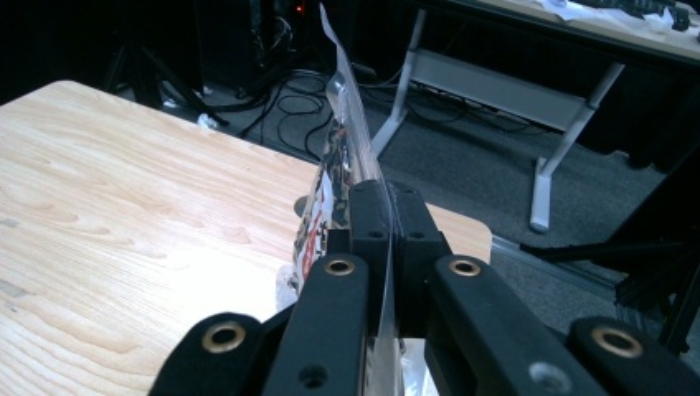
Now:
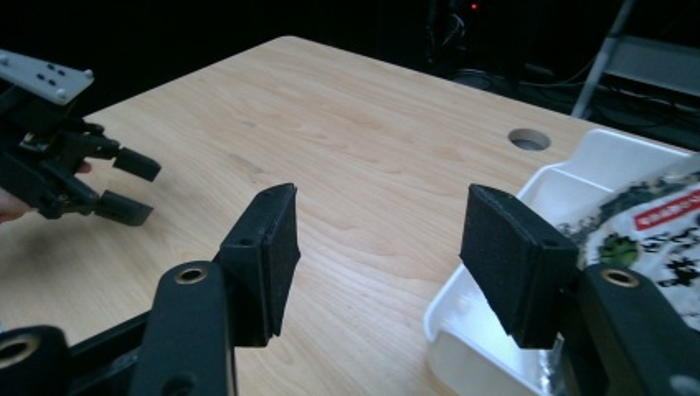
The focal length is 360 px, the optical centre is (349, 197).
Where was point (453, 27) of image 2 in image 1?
[281, 29]
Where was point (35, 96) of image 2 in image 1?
out of view
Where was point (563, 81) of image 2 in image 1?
[384, 82]
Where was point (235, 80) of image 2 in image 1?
out of view
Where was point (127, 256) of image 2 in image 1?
out of view
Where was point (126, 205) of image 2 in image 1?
out of view
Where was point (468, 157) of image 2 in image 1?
[256, 237]
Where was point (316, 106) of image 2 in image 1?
[98, 188]
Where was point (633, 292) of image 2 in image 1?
on the gripper
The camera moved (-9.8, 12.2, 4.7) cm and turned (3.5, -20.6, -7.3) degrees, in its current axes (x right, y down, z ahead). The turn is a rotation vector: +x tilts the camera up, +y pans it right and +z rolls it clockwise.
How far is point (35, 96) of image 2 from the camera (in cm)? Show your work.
Match in image 1: out of view, so can't triangulate
Estimated depth ~ 25.8 cm
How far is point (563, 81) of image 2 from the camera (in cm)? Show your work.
Match in image 1: (384, 82)
Lens distortion: small
With the camera's turn undone = (384, 82) rotated by (-3.5, 20.6, 7.3) degrees = (539, 109)
Shift in y = 109 - 81 = 28 px
Pixels from centre = 109 - 197 = -88 px
Depth = (focal length * move down - pixels from centre * move ahead) / shift = (360 * 12.2 - (-88) * 4.7) / 28 = (4392 - (-413.6)) / 28 = 4805.6 / 28 = 171.6 cm
